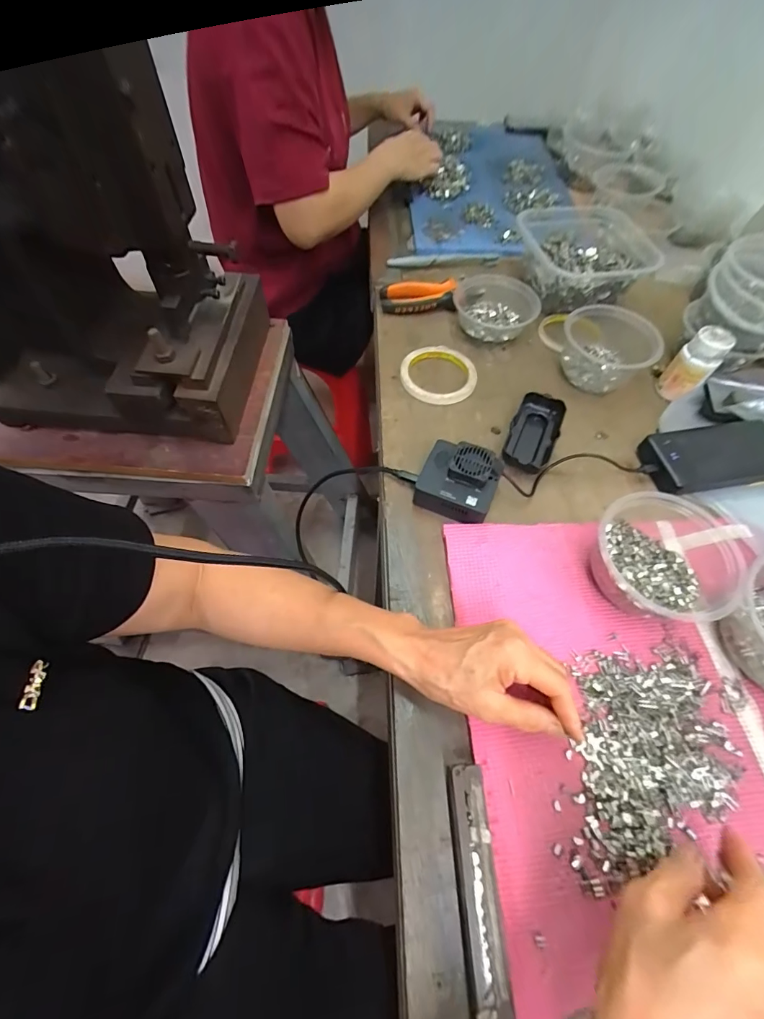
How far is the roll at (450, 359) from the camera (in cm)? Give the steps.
Opposite edges: (399, 376), (477, 376)
Physical span ≈ 10.1 cm
Span in pixels = 477 − 399 = 78 px
Focal length ≈ 420 px
Distance from the camera = focal length × physical span ÷ span in pixels = 420 × 10.1 ÷ 78 = 54.4 cm
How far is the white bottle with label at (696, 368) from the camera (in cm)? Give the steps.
Opposite edges: (726, 329), (662, 398)
Physical span ≈ 11.4 cm
Span in pixels = √((726 − 662)² + (398 − 329)²) = 94 px
Distance from the camera = focal length × physical span ÷ span in pixels = 420 × 11.4 ÷ 94 = 50.9 cm
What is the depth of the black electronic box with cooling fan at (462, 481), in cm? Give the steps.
Opposite edges: (472, 443), (445, 518)
Physical span ≈ 8.2 cm
Span in pixels = √((472 − 445)² + (518 − 443)²) = 80 px
Distance from the camera = focal length × physical span ÷ span in pixels = 420 × 8.2 ÷ 80 = 43.0 cm
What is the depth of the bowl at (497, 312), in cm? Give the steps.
Opposite edges: (453, 304), (541, 304)
Physical span ≈ 12.4 cm
Span in pixels = 541 − 453 = 88 px
Distance from the camera = focal length × physical span ÷ span in pixels = 420 × 12.4 ÷ 88 = 59.2 cm
